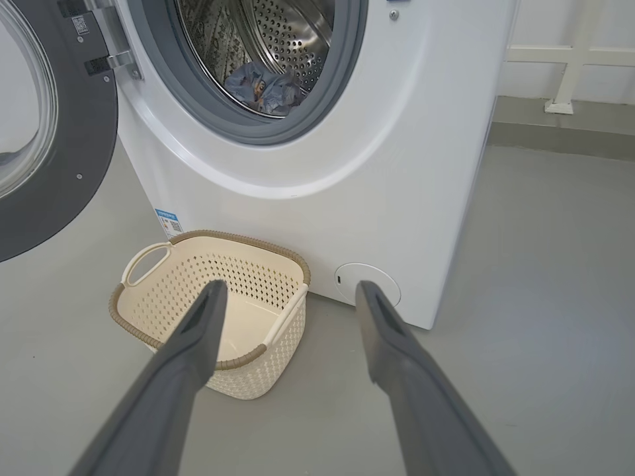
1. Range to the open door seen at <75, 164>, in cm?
About 41.6 centimeters from the camera.
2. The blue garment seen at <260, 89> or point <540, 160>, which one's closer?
Pretty sure it's the blue garment seen at <260, 89>.
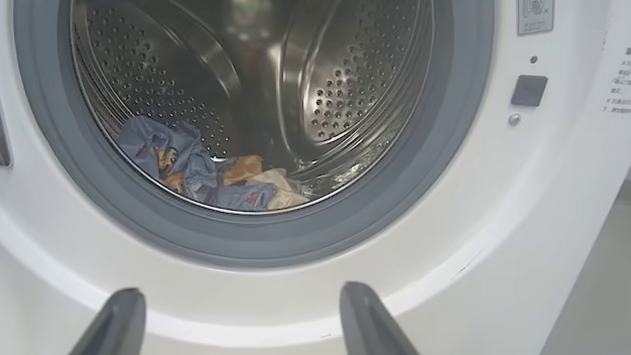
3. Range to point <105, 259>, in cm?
About 38.6 centimeters from the camera.
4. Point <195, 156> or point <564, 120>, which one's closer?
Pretty sure it's point <564, 120>.
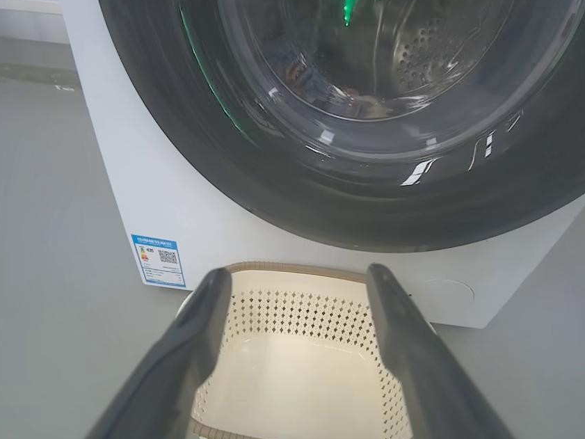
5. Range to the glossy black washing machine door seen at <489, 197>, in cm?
About 33.0 centimeters from the camera.
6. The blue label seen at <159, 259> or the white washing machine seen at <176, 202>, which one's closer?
Pretty sure it's the white washing machine.
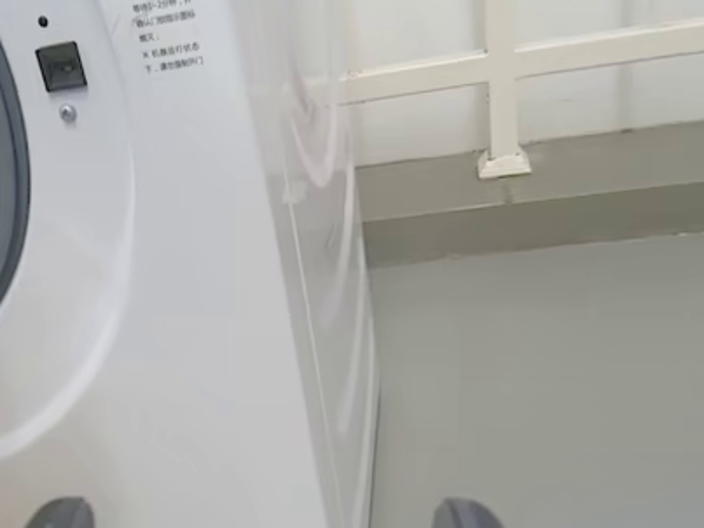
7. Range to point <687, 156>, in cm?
About 129.9 centimeters from the camera.
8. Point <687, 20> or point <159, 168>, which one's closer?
Pretty sure it's point <159, 168>.
